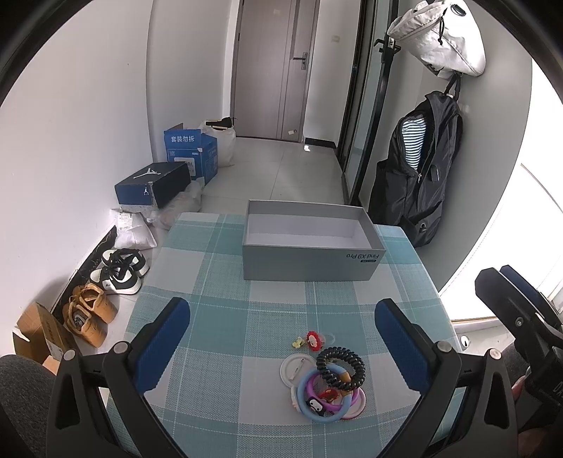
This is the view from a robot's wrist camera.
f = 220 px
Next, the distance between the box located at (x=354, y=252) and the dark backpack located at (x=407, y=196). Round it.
34 centimeters
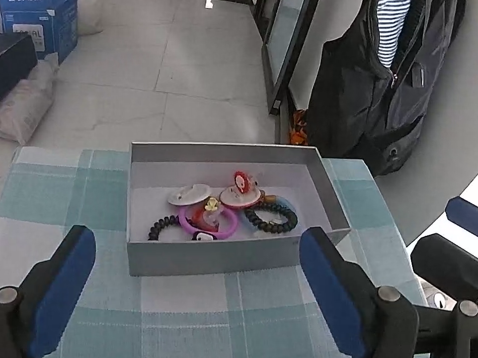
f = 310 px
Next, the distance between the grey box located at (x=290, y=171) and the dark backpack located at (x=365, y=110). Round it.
25 centimeters
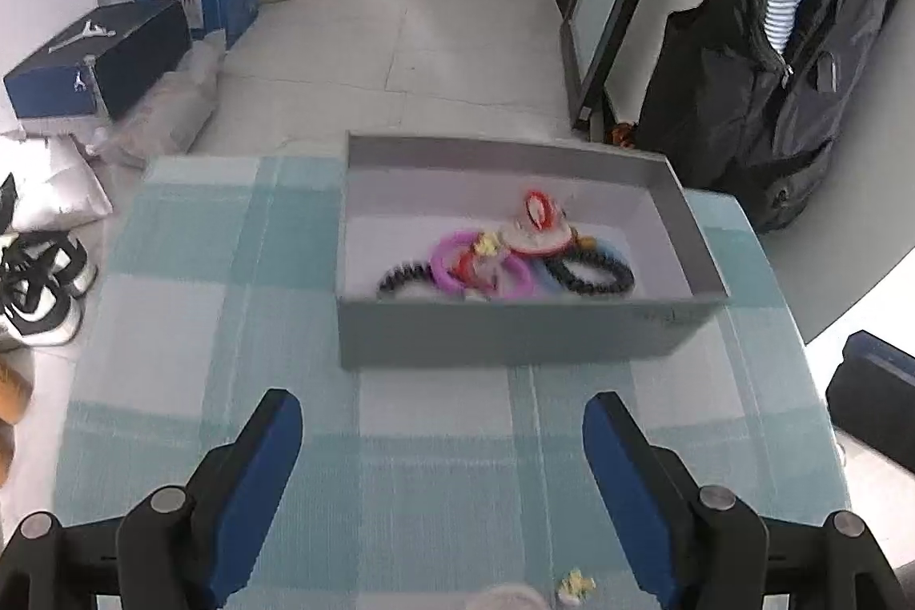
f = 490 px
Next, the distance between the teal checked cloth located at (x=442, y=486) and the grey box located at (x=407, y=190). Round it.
15 centimeters
